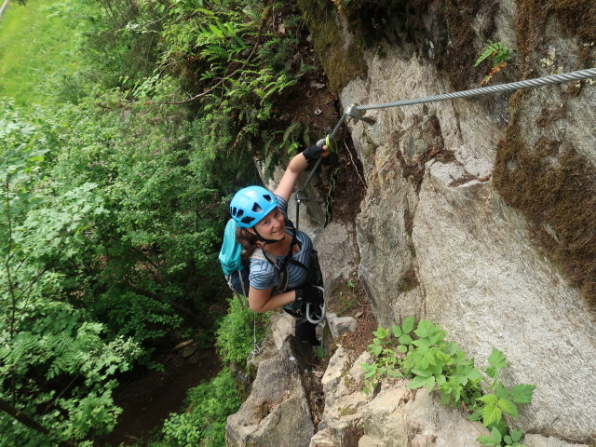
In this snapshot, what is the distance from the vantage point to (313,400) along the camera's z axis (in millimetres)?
5926

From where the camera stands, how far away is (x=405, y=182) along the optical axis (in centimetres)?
406

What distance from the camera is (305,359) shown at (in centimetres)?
660

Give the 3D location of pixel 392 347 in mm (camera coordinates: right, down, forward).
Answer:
(1026, 1349, 4102)

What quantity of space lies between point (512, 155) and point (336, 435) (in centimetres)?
318

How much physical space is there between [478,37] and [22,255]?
297 inches

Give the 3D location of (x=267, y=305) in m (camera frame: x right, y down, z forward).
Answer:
(-0.38, 1.04, 4.79)

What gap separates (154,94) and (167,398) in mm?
9213

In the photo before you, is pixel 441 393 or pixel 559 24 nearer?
pixel 559 24

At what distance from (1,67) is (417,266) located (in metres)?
27.9

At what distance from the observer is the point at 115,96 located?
8.73 meters

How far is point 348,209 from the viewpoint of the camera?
20.8 feet

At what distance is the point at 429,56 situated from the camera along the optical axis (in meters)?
3.76

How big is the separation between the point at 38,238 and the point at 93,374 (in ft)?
8.39

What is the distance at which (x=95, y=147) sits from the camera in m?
9.16

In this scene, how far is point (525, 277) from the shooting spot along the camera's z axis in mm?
2812

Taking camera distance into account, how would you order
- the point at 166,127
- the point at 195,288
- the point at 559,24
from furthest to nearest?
the point at 195,288, the point at 166,127, the point at 559,24

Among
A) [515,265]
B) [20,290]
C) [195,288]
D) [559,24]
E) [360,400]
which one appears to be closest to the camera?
[559,24]

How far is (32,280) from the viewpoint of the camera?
6.73 m

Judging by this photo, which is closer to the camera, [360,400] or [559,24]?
[559,24]

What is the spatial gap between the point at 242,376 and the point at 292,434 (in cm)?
330

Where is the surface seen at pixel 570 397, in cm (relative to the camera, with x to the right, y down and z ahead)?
(184, 117, 255)

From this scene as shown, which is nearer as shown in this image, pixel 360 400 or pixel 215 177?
pixel 360 400
